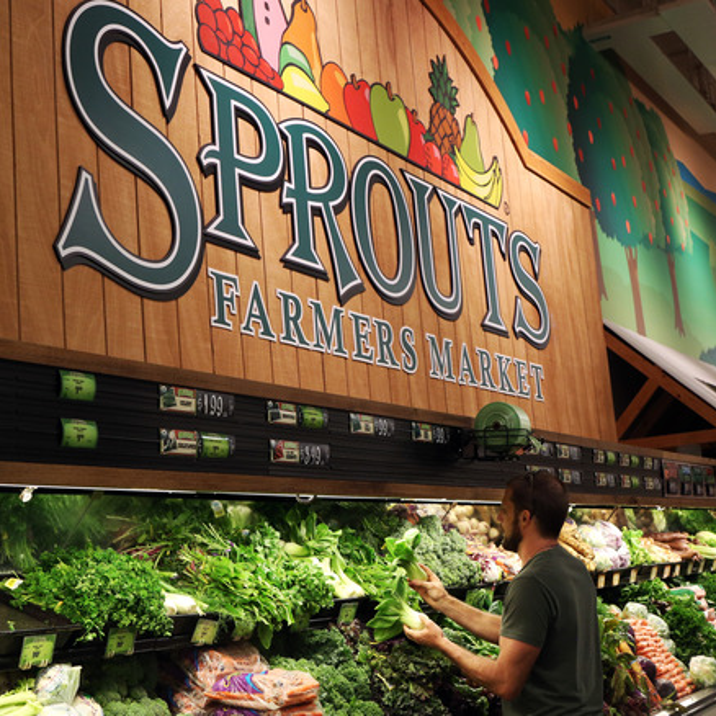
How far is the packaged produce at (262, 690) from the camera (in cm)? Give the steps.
Endpoints: (205, 696), (319, 685)
Physical size ~ 38.5 cm
Size in pixels = sqrt((319 - 205)**2 + (696 - 685)**2) = 115 px
Focal length ~ 1030 px
Depth = focal length * physical size / size in pixels = 1030 * 38.5 / 115 = 344.8 cm
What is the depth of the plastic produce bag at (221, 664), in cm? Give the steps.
Endpoints: (184, 675), (258, 650)
Physical size ~ 27.3 cm
Size in pixels = sqrt((258 - 184)**2 + (675 - 650)**2) = 78 px
Depth = focal length * physical size / size in pixels = 1030 * 27.3 / 78 = 360.5 cm
